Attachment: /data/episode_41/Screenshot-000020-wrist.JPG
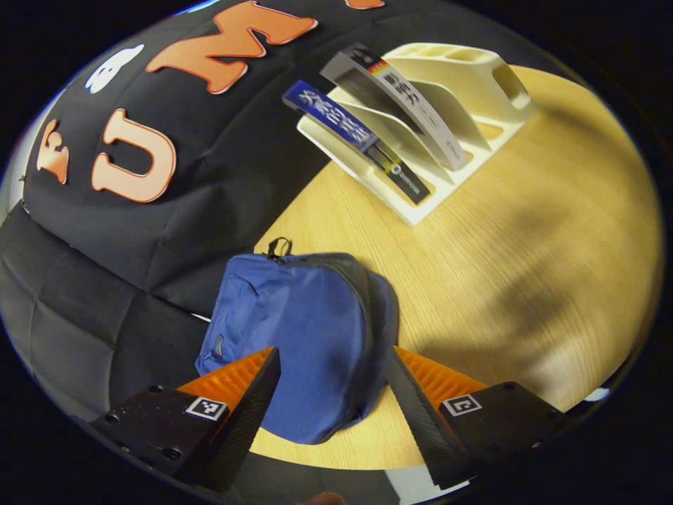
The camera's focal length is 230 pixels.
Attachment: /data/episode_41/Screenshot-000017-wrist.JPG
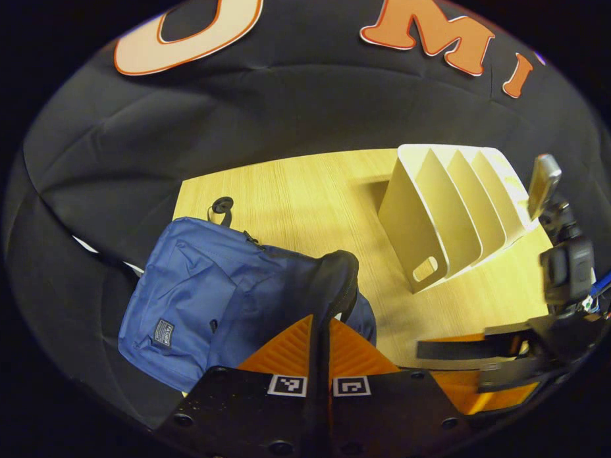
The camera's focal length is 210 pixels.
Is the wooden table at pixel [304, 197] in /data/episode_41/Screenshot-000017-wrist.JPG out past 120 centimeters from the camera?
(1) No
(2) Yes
1
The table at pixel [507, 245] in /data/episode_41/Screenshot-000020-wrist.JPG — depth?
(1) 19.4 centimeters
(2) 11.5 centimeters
1
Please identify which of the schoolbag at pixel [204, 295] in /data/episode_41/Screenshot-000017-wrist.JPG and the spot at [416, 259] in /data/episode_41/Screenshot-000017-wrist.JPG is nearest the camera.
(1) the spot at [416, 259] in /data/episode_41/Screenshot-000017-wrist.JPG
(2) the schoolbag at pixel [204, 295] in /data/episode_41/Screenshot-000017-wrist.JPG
2
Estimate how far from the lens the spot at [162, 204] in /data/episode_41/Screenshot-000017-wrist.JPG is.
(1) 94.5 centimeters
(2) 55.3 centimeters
2
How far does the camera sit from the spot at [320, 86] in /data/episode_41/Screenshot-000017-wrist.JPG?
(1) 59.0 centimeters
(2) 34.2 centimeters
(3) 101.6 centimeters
2
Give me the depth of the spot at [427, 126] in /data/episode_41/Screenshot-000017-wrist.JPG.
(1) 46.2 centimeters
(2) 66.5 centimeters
1
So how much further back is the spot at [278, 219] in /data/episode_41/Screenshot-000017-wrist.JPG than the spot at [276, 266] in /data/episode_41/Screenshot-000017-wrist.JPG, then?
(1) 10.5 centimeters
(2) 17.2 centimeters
2
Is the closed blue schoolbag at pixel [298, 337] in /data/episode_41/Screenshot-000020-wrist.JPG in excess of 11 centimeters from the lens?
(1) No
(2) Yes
2
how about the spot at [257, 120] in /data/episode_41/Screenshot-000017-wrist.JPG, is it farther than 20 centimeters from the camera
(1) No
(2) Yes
2
